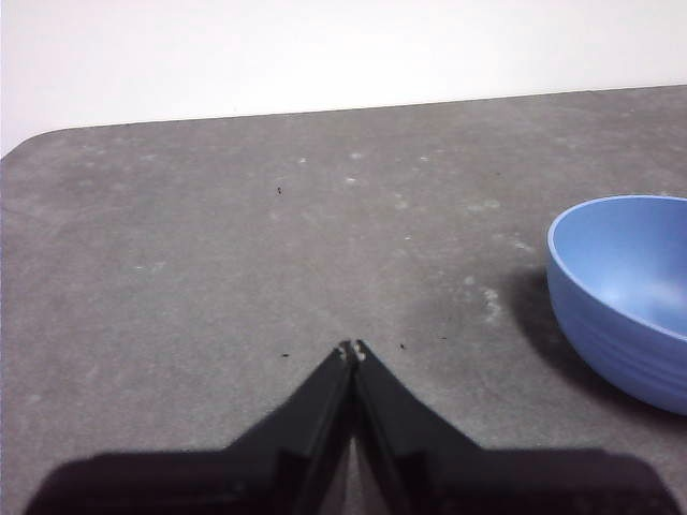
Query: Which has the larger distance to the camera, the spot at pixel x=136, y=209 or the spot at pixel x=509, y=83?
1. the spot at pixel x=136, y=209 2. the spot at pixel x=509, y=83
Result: 2.
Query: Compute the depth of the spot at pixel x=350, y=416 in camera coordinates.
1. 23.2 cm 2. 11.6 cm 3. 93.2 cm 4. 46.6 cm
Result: 2.
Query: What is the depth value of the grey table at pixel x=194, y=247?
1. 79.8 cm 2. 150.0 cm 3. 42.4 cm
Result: 3.
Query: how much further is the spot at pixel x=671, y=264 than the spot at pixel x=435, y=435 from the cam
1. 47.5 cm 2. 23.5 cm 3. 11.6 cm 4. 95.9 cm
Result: 2.
